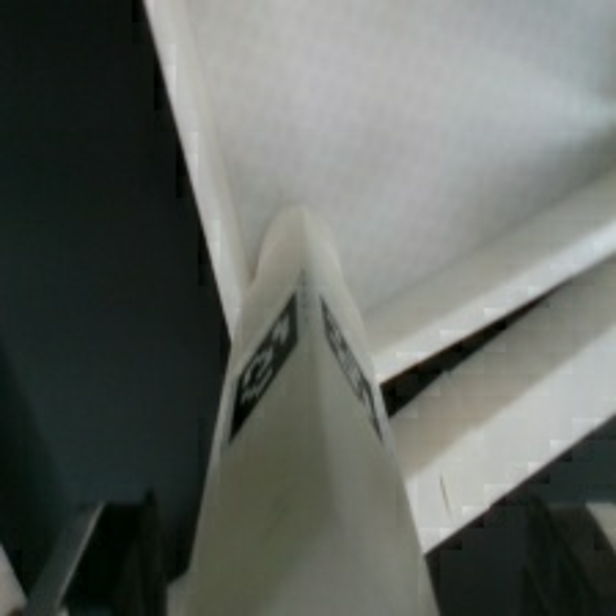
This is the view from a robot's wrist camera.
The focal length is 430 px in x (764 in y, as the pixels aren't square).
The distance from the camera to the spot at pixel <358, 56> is 168 millimetres.
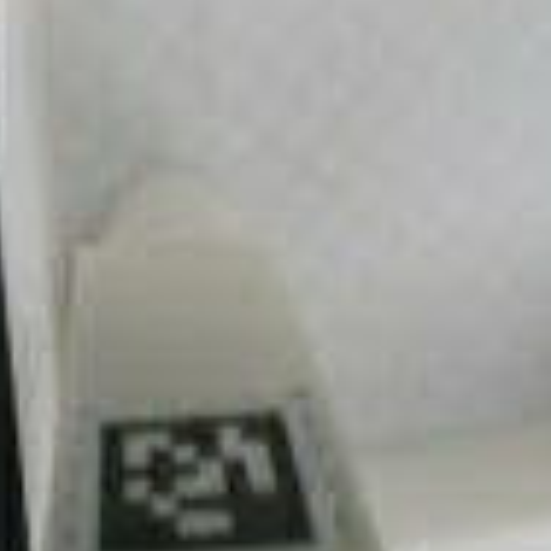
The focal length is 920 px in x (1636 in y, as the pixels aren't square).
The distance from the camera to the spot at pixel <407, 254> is 180 millimetres.
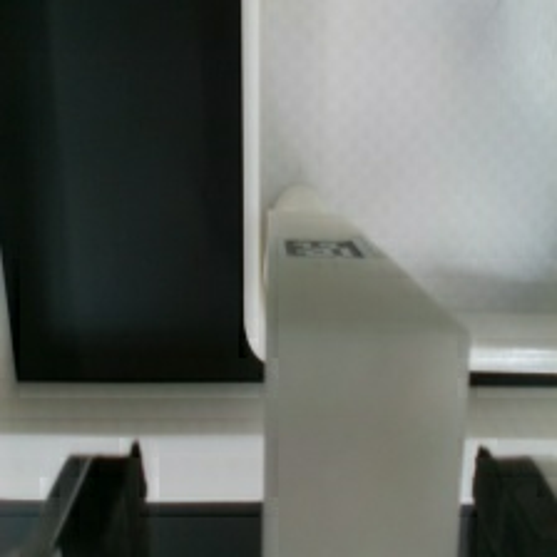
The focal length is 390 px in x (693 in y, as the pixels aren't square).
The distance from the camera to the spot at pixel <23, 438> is 185 millimetres.
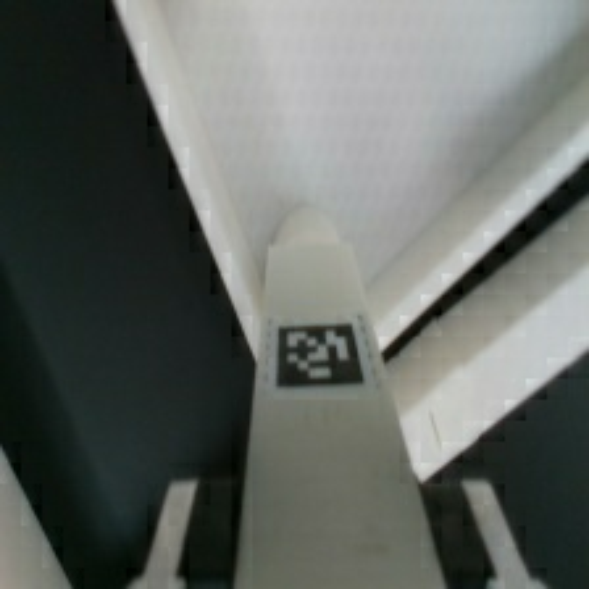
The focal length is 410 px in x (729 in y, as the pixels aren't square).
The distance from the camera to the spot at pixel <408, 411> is 173 millimetres.
